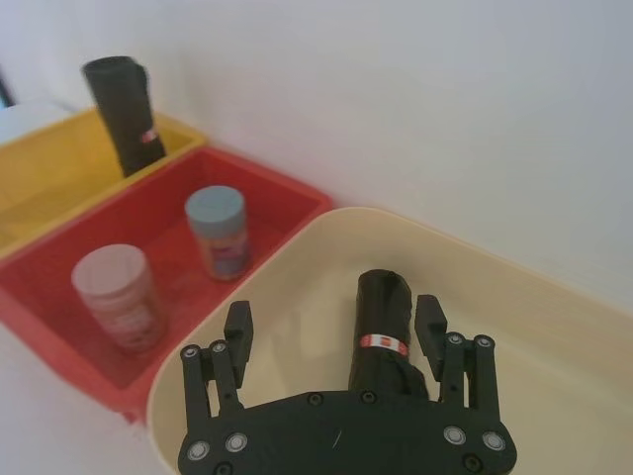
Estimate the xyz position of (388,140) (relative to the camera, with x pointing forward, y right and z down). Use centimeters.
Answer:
(32.7, 5.9, -8.2)

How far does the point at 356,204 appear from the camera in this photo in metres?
0.385

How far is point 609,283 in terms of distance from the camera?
0.275m

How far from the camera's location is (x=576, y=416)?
0.926 ft

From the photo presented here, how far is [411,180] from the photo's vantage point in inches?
13.22

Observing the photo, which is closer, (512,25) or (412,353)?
(512,25)

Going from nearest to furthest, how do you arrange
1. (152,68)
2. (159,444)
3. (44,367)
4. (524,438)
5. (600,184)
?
(159,444) → (600,184) → (524,438) → (44,367) → (152,68)

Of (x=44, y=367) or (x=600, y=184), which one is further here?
(x=44, y=367)

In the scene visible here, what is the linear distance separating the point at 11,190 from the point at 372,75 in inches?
16.70

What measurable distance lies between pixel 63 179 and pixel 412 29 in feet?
1.467

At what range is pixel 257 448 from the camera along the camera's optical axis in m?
0.100

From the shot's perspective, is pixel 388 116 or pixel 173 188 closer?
pixel 388 116

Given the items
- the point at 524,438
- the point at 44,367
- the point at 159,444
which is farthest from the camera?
the point at 44,367

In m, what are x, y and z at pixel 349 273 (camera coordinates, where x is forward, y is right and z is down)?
(0.372, 0.030, 0.035)

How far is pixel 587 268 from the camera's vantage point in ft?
0.917

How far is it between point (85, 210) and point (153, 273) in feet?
0.275

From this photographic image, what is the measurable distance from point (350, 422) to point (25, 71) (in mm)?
834

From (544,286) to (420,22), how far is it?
0.211m

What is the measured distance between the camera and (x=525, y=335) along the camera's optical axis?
1.042 feet

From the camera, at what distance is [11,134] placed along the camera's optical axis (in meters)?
0.558

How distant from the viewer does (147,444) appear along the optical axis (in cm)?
27.2

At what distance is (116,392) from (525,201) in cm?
30.1

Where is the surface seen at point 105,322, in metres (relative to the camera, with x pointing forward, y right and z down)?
(0.285, -0.157, 0.063)
